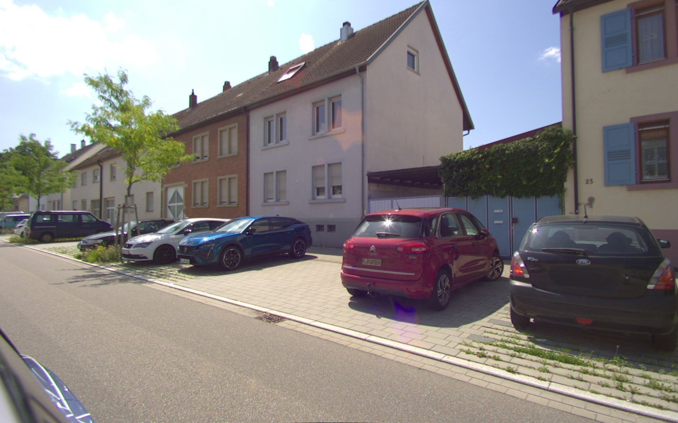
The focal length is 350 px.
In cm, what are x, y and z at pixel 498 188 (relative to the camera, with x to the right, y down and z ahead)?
(510, -65, 1089)

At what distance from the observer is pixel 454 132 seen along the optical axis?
65.4 ft

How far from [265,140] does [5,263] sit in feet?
37.6

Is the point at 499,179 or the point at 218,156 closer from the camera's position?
the point at 499,179

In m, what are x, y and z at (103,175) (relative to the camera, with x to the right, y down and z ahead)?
(-22.79, -3.38, 34.94)

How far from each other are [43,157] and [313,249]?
73.0ft

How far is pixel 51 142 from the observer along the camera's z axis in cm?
2462

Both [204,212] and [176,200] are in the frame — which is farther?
[176,200]

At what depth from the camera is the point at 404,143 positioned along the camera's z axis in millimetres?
16130

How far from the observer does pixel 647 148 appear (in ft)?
29.8

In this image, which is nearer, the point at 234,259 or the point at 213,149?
the point at 234,259

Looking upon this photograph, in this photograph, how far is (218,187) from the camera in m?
21.3

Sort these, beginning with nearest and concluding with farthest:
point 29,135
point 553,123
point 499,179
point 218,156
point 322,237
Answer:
point 553,123 → point 499,179 → point 322,237 → point 218,156 → point 29,135

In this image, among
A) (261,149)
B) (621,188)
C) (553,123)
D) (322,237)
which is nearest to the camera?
(621,188)

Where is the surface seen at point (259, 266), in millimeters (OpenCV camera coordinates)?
(-2212, 1625, 10418)

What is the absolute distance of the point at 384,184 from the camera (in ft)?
49.1

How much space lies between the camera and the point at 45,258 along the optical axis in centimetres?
1397

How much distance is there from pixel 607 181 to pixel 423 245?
23.2 ft

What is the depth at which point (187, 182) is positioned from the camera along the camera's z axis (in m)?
23.9

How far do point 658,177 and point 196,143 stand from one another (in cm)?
2295

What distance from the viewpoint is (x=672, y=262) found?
362 cm

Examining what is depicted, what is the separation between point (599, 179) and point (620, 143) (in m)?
0.97

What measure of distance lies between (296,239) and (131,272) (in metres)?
4.97
